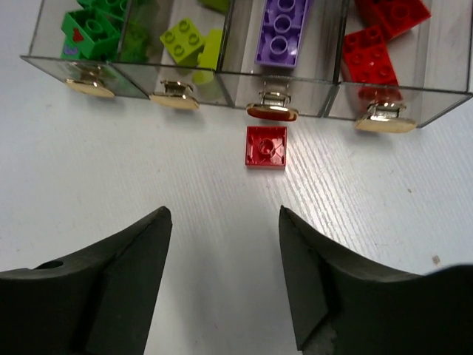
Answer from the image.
Between the small red lego near x=267, y=140 and the lime brick near x=182, y=41, the one farther from the gripper's fingertips is the lime brick.
In the photo, the purple lego near x=283, y=15 appears, relative to the lime brick near x=182, y=41, more to the right.
Looking at the image, the purple lego near x=283, y=15 is positioned relative to the small red lego near x=267, y=140 in this vertical direction: up.
